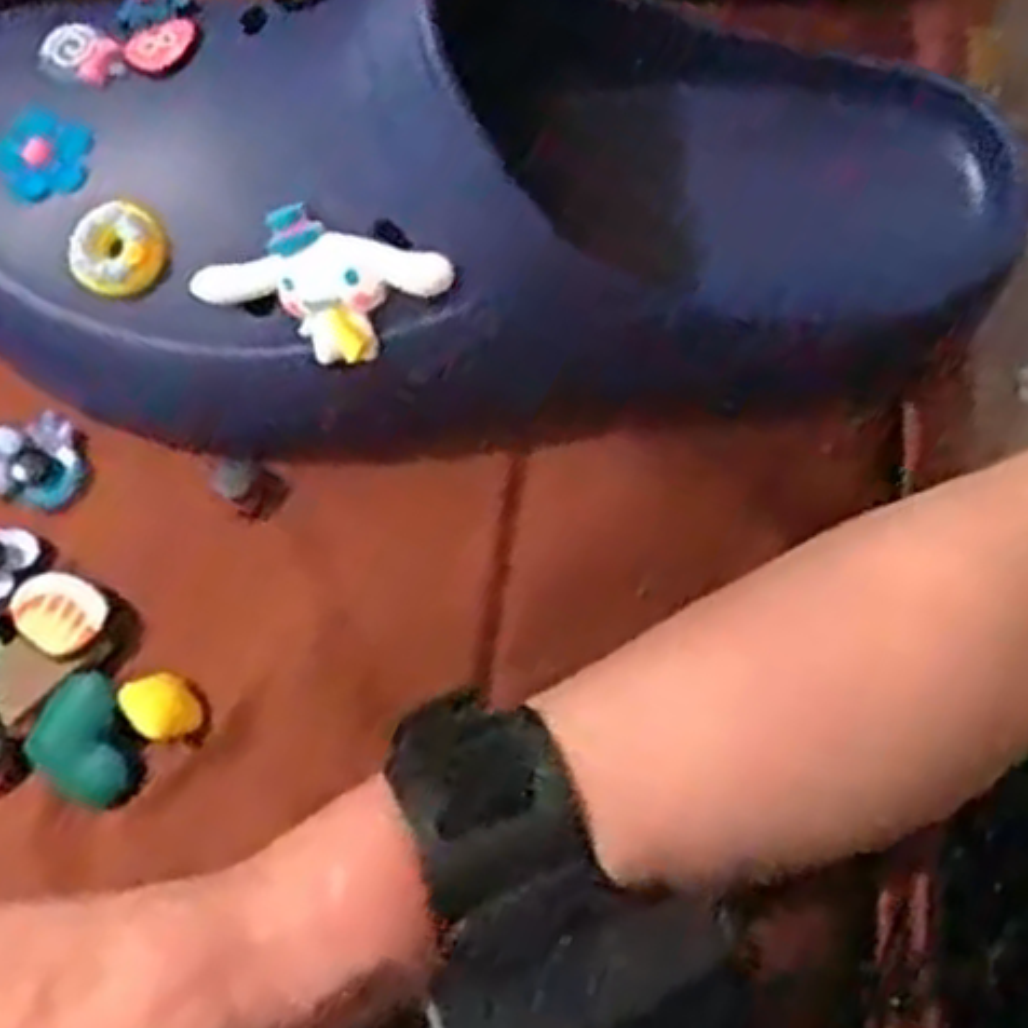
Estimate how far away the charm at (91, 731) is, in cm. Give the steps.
Opposite edges: (69, 674), (119, 807)
True size ≈ 3.6 cm
Size in the image = sqrt((119 - 69)^2 + (807 - 674)^2) = 142 px
Focal length ≈ 1490 px
Distance from the camera = focal length * true size / size in the image = 1490 * 3.6 / 142 = 37.8 cm
